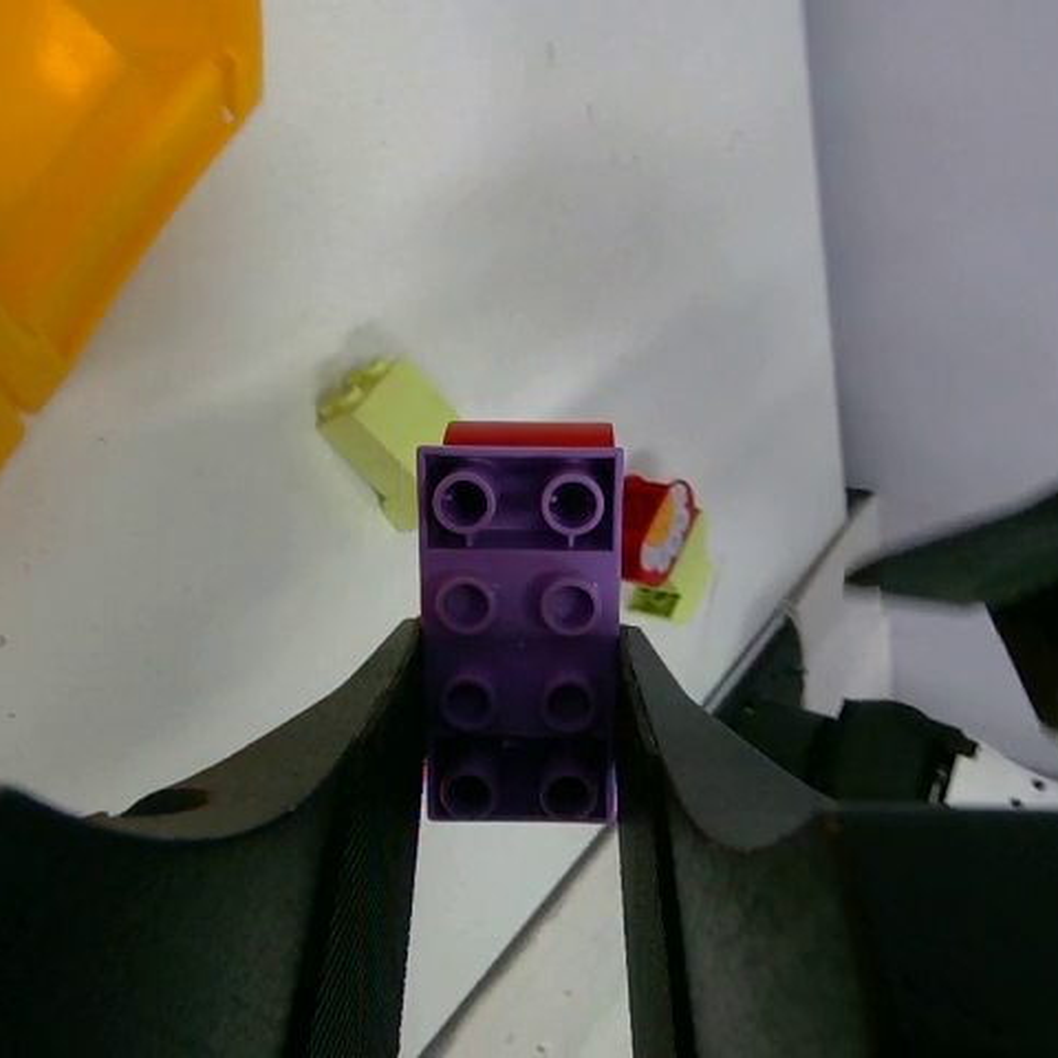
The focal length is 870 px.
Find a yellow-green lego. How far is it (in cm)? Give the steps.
Position in the image: (382, 413)
Opposite edges: (357, 472), (445, 403)
Span in the image = √((445 − 357)² + (472 − 403)²) = 112 px
Physical span ≈ 4.2 cm
Distance = focal length × physical span / span in the image = 870 × 4.2 / 112 = 32.6 cm
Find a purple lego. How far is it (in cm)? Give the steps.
Position in the image: (521, 523)
Opposite edges: (424, 633), (618, 633)
Span in the image = 618 − 424 = 194 px
Physical span ≈ 3.0 cm
Distance = focal length × physical span / span in the image = 870 × 3.0 / 194 = 13.5 cm
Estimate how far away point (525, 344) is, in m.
0.40
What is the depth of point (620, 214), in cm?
44.9
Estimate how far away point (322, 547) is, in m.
0.33
